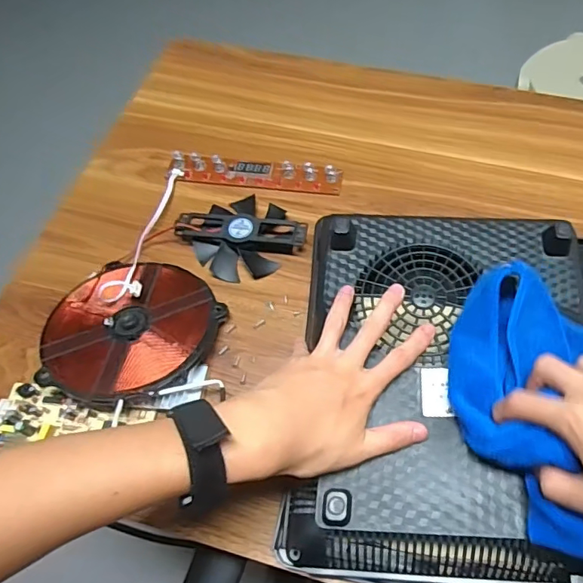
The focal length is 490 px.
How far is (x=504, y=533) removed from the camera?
0.319 meters

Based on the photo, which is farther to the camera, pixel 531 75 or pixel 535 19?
pixel 535 19

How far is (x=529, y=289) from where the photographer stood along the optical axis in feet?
1.182

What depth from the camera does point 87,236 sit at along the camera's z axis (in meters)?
0.589

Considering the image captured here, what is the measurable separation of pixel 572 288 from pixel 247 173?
376mm

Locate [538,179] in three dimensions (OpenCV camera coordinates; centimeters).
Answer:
(28.3, -12.7, 53.2)

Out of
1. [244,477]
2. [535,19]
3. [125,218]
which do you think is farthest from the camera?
[535,19]

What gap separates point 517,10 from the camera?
2182 mm

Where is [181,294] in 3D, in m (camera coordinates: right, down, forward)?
(-0.106, 0.005, 0.509)

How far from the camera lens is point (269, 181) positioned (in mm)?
585

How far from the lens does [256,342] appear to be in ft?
1.610

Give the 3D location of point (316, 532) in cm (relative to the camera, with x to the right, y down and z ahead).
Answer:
(1.9, 17.6, 34.8)

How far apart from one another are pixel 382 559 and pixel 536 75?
1.065 meters

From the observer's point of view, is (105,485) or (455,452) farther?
(455,452)

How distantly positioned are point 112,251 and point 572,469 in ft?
1.689

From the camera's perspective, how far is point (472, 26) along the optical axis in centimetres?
226.4

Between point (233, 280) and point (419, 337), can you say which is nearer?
point (419, 337)

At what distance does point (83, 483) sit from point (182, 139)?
1.496ft

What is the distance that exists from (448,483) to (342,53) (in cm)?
251.1

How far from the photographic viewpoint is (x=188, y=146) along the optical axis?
24.46 inches

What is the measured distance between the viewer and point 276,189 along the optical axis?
0.582 metres

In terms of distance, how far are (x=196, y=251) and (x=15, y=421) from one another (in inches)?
9.00

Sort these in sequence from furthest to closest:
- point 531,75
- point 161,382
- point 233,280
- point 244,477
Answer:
1. point 531,75
2. point 233,280
3. point 161,382
4. point 244,477
